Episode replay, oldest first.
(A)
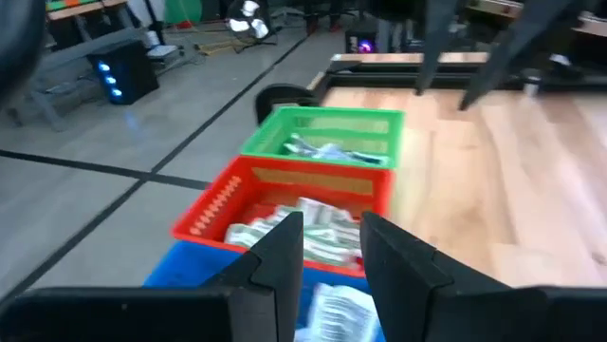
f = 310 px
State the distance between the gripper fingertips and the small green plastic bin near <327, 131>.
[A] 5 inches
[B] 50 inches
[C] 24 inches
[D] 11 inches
D
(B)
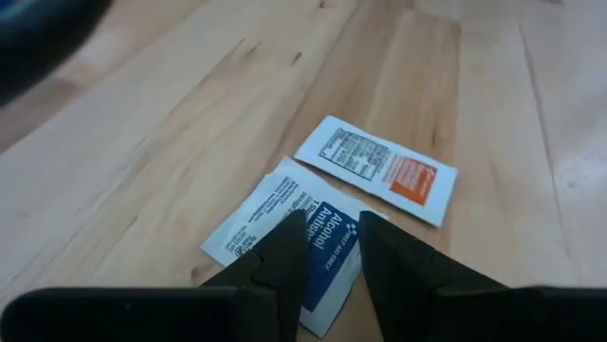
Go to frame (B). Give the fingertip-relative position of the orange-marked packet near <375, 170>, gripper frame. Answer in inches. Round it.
1 inch to the right / 1 inch up / 1 inch forward
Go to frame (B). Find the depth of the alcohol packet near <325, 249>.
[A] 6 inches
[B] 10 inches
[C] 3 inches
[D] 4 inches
D
